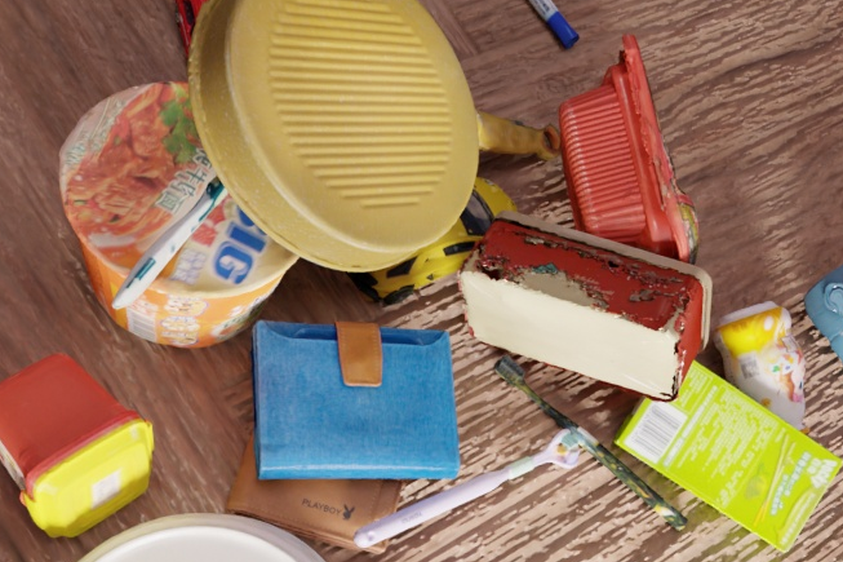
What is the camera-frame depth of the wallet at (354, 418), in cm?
77.8
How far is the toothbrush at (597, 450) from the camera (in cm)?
87.6
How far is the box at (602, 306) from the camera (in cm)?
83.5
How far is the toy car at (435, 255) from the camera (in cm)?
87.6
